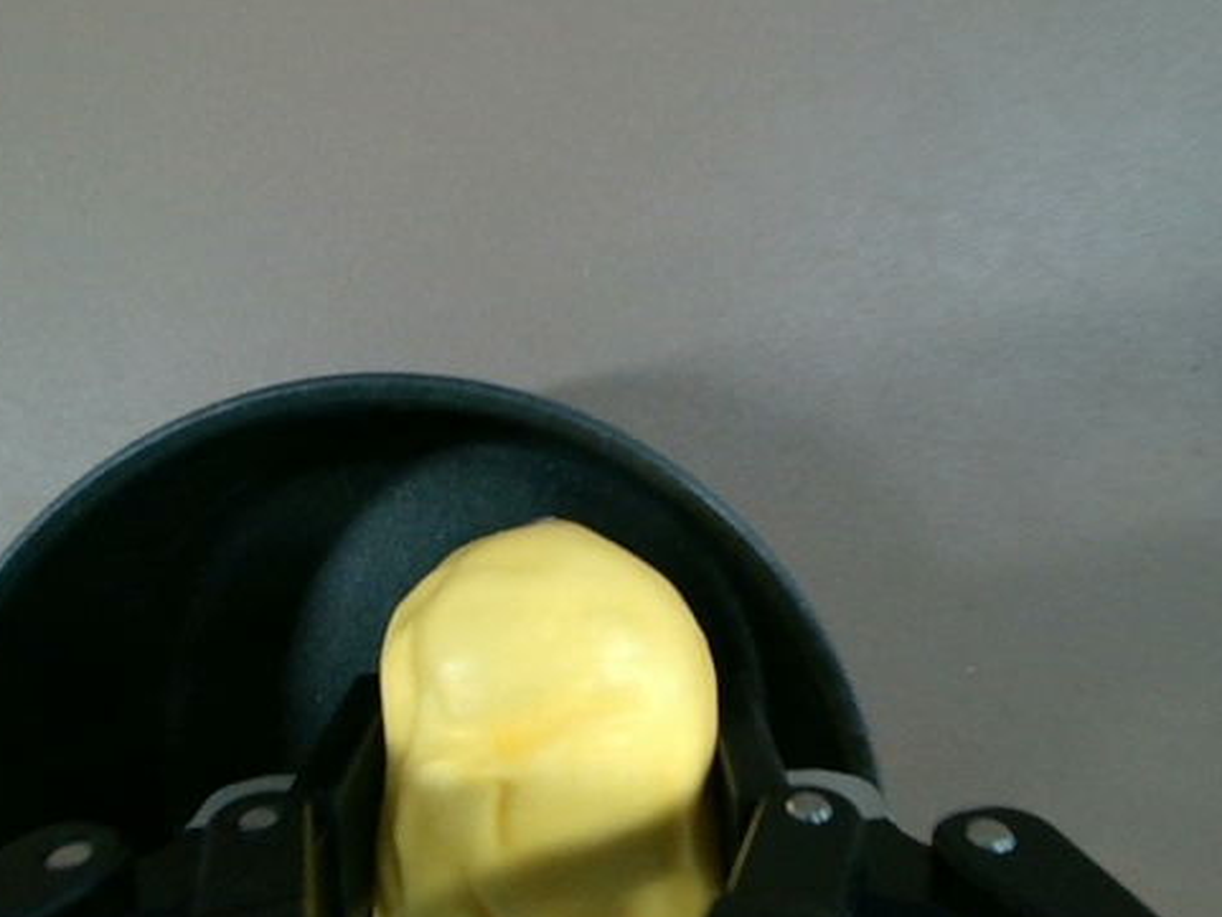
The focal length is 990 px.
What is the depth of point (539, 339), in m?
0.252
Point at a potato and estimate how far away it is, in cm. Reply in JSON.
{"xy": [542, 753], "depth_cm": 12.5}
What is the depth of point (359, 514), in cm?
23.7
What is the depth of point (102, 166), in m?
0.257
